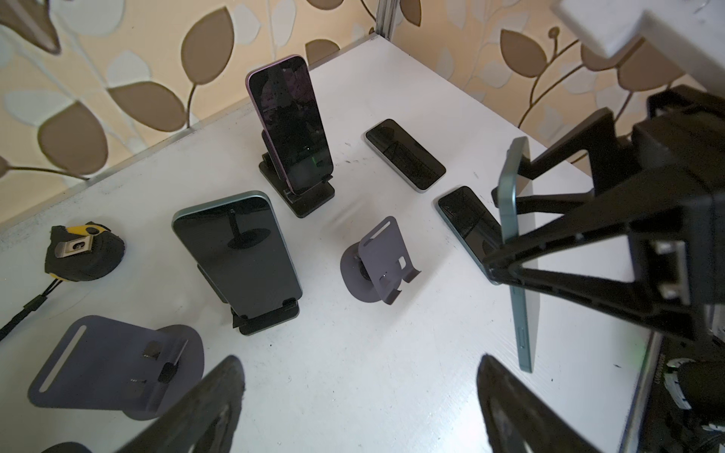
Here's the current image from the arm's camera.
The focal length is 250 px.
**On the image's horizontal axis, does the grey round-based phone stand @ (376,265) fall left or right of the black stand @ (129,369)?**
right

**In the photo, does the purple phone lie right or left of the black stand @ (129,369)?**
right

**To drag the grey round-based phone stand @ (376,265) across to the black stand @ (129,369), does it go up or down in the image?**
down

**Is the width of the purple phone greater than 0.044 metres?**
Yes

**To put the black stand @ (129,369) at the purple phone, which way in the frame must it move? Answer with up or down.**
up

